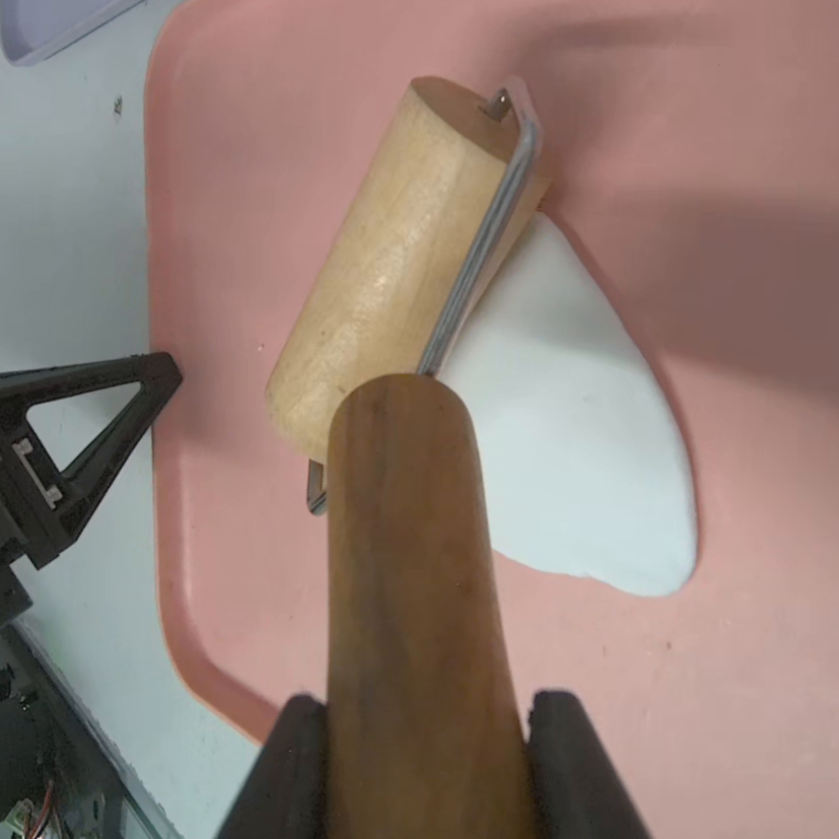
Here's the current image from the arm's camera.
> Camera's view: is leftward or rightward the way to push the soft white dough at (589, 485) so it ends up touching the pale wooden roller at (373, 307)?
A. rightward
B. leftward
B
> Moving sideways at a steady speed, the soft white dough would exit the picture quickest by heading which way, right or left?
A. left
B. right
B
> In pixel coordinates where y counts downward from the top row, which of the soft white dough or the pale wooden roller has the smaller y value?
A. the pale wooden roller
B. the soft white dough
A
